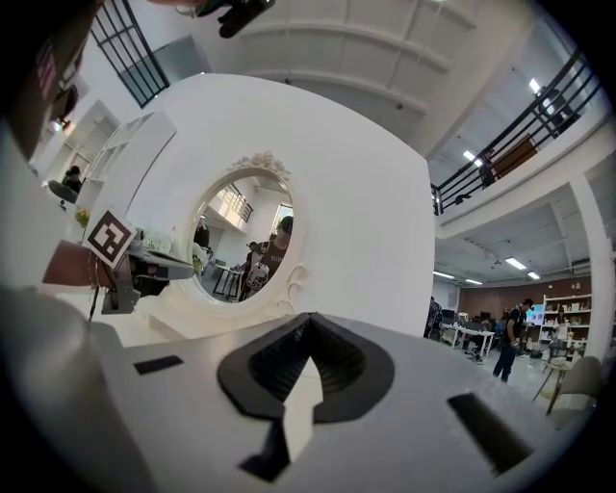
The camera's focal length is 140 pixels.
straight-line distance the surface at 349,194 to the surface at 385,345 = 62.9cm
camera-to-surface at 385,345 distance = 6.2cm
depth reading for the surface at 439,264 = 385.6cm
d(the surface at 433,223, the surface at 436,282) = 525.3cm
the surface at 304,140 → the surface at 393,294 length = 85.0cm
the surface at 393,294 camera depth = 53.4cm
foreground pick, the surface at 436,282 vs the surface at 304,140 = the surface at 304,140
